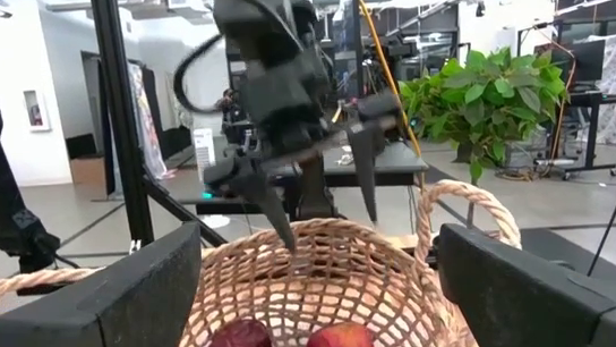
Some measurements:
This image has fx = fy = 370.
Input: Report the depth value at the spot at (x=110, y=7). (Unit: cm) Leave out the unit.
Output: 63.0
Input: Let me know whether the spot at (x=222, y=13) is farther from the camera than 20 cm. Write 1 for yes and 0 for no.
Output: 1
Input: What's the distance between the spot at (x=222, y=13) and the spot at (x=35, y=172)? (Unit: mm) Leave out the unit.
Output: 6095
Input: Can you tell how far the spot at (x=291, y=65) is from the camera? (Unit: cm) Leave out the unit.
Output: 28.8
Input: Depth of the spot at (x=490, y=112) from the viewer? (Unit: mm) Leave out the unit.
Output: 532
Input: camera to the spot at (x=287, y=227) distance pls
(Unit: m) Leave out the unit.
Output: 0.326
